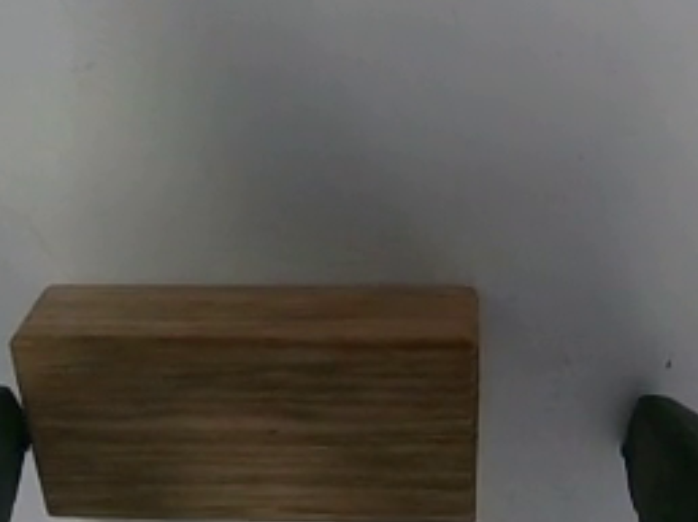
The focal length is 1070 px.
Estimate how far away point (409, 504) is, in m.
0.141
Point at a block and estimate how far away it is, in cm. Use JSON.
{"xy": [177, 398], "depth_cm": 13.5}
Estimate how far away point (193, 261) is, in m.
0.142
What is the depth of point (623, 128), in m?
0.129
